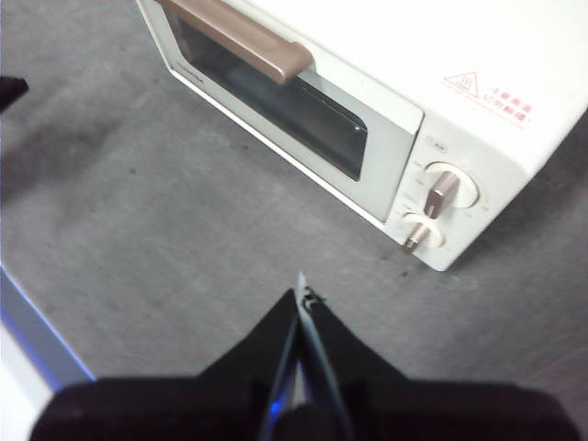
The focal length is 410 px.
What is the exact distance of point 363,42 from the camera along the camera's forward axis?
23.7 centimetres

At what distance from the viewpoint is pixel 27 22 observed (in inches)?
21.22

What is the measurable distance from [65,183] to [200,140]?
14.8cm

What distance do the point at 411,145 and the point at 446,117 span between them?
4.0 centimetres

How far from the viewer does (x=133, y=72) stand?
0.499 meters

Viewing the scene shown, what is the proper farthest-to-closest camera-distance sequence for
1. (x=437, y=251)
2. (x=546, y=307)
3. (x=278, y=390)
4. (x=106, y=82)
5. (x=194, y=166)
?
(x=106, y=82) → (x=194, y=166) → (x=546, y=307) → (x=437, y=251) → (x=278, y=390)

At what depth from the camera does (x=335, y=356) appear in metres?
0.088

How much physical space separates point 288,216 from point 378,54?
213 millimetres

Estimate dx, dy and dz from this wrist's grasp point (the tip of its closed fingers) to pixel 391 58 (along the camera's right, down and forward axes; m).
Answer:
(0.050, -0.116, 0.098)

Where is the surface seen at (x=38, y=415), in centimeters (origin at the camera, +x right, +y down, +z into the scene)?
(-22.4, 16.7, 35.1)

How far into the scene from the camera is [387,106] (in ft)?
0.799

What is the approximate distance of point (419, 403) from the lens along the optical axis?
2.14 inches

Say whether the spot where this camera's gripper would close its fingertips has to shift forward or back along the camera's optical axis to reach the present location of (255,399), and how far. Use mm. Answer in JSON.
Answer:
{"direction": "back", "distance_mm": 72}

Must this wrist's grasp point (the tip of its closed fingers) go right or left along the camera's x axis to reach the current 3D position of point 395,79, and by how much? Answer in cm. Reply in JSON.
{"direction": "right", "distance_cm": 5.2}

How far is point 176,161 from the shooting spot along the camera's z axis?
44.8 cm

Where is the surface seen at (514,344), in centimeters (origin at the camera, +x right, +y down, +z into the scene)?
(18.6, 10.9, 36.3)

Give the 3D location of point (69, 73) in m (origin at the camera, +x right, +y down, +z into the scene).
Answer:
(-0.279, -0.175, 0.501)

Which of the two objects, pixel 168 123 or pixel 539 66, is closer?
pixel 539 66

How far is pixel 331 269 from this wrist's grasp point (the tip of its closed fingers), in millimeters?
264

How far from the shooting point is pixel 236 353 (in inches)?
3.49

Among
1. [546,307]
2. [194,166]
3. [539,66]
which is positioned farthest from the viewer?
[194,166]

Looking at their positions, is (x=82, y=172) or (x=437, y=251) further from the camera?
(x=82, y=172)

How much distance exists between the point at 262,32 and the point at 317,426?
0.242m

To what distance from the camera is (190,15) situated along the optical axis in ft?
0.914

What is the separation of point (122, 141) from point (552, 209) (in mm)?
455

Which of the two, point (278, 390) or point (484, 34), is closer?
point (278, 390)

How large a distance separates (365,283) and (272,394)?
12.53 inches
